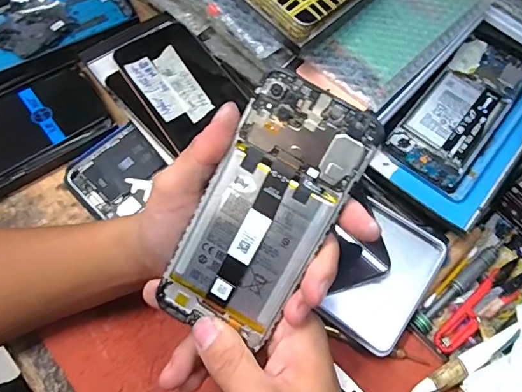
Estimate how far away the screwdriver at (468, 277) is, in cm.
36.1
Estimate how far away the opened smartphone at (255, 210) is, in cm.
25.2
